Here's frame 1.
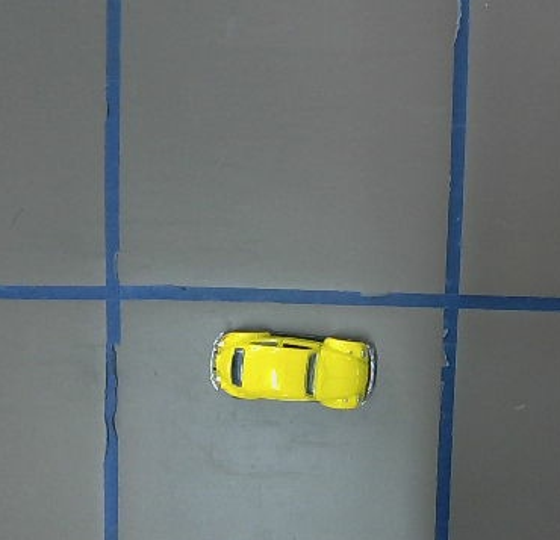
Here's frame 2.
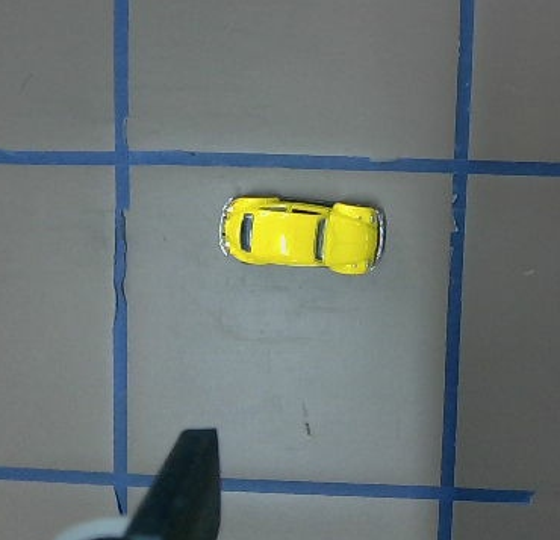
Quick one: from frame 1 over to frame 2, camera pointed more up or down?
Down.
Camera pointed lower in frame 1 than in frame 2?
No.
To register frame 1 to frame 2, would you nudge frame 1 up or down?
Up.
